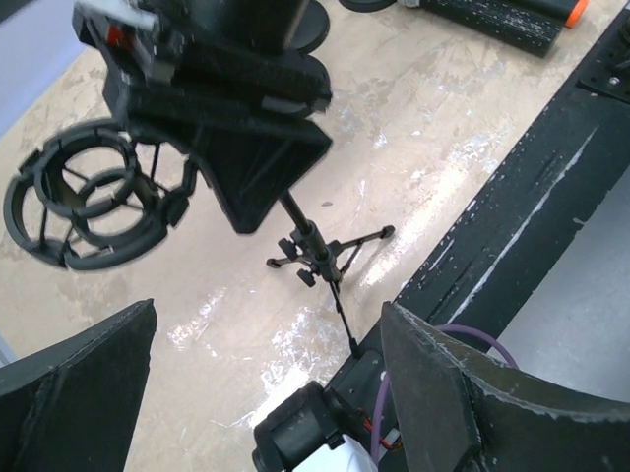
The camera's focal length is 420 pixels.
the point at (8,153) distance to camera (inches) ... 27.5
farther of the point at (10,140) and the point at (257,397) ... point at (10,140)
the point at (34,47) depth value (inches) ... 27.9
